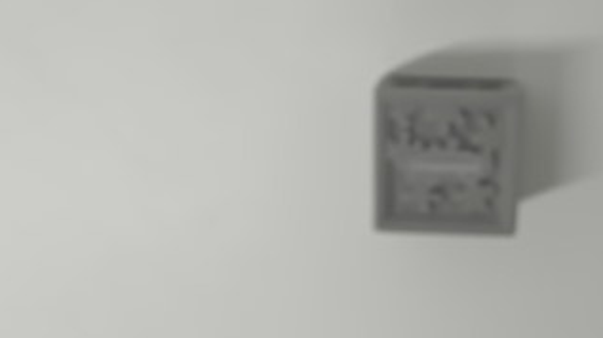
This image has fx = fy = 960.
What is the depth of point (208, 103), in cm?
40.1
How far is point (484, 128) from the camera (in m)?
0.352
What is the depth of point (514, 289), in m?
0.422
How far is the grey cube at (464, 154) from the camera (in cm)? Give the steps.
Real size: about 5.2 cm
Edges: (378, 151), (518, 157)
Size in the image = sqrt((518 - 378)^2 + (157 - 151)^2) = 140 px
Distance = focal length * real size / size in the image = 960 * 5.2 / 140 = 35.7 cm
